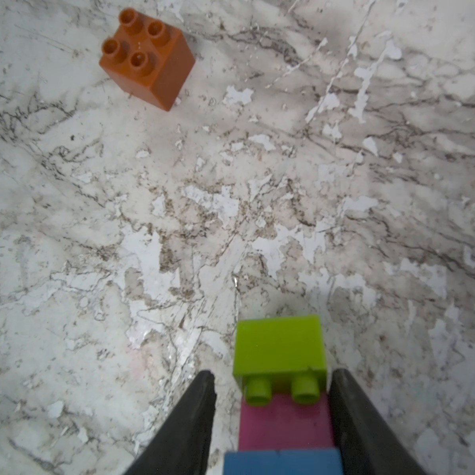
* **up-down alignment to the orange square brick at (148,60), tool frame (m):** 0.101 up
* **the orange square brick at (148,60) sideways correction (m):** 0.055 to the left
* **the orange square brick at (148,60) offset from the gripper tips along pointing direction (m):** 0.081
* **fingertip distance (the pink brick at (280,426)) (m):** 0.013
